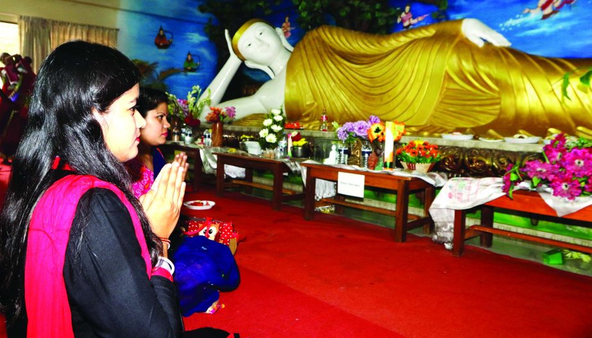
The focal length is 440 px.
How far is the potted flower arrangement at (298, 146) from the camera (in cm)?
443.4
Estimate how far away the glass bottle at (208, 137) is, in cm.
550.0
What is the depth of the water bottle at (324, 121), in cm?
521.9
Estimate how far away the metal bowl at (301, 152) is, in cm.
443.0
